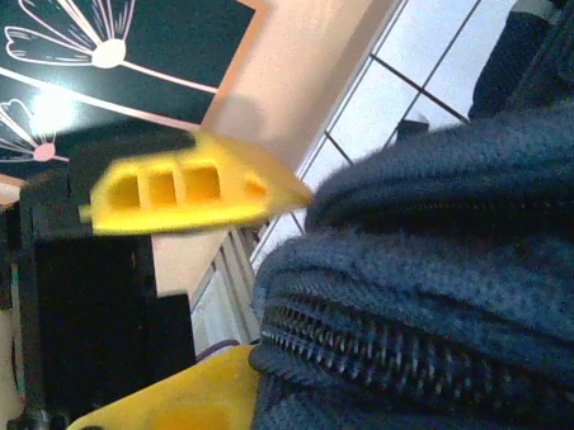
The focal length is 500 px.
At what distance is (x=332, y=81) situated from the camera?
647 millimetres

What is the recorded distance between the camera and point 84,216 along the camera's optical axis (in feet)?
0.455

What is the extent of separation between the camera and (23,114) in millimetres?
556

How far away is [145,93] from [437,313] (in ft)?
1.908

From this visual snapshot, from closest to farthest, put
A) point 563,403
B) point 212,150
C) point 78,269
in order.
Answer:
point 563,403, point 212,150, point 78,269

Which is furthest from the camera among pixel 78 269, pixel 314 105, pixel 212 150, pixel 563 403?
pixel 314 105

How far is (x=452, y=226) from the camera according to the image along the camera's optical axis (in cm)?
6.7

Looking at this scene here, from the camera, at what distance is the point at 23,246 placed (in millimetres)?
150

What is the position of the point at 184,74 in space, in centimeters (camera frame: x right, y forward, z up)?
(-12.3, 58.7, 16.9)

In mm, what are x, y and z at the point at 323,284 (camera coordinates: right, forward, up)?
(5, 69, -9)

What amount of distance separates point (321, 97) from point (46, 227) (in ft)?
1.795

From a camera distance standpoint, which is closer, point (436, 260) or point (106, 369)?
point (436, 260)

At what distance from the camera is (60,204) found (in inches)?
5.59

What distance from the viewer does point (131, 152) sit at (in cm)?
13.9

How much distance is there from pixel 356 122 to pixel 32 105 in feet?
1.209

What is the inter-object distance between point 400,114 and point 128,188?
1.266 feet

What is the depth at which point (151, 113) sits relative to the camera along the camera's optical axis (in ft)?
1.978

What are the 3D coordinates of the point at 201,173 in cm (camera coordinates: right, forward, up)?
(-2.3, 13.5, 1.1)

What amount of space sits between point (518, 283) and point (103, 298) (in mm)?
142

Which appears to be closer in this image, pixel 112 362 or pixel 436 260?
pixel 436 260

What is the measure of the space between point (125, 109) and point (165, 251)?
22.6 cm

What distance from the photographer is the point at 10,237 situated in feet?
0.508

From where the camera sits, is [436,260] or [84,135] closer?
[436,260]
